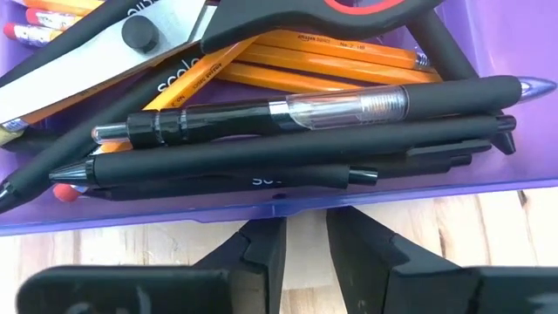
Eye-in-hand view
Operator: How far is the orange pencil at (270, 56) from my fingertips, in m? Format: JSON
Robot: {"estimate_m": 0.058}
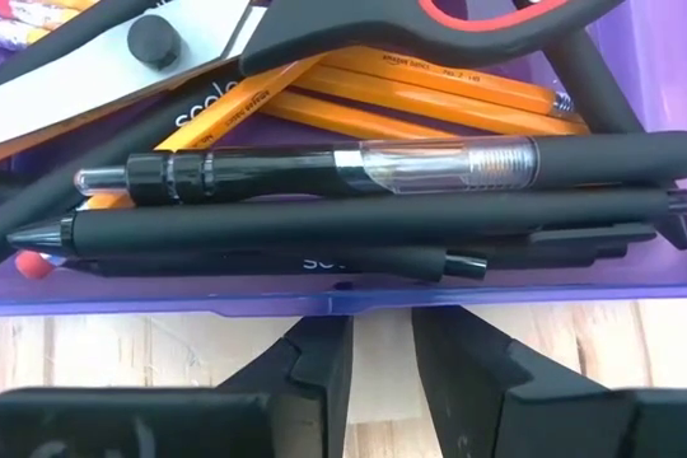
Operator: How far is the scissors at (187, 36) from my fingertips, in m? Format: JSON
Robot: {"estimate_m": 0.077}
